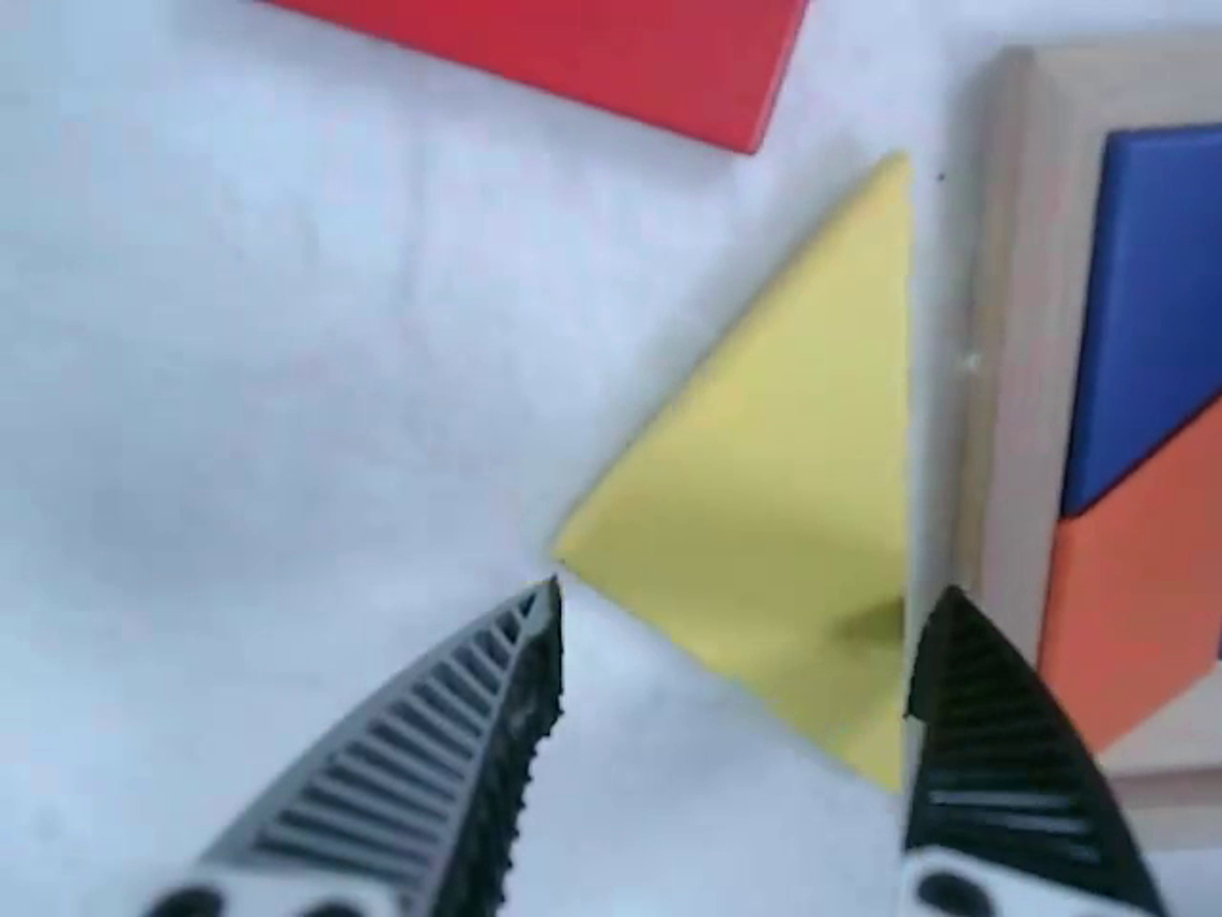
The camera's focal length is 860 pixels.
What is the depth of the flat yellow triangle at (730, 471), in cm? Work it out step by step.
Real size ~ 4.4 cm
Edge pixels: (607, 470), (908, 473)
Size in the image = sqrt((908 - 607)**2 + (473 - 470)**2) = 301 px
Distance from the camera = focal length * real size / size in the image = 860 * 4.4 / 301 = 12.6 cm
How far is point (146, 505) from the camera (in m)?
0.131
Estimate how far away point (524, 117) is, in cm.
11.1
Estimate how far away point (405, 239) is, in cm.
11.6
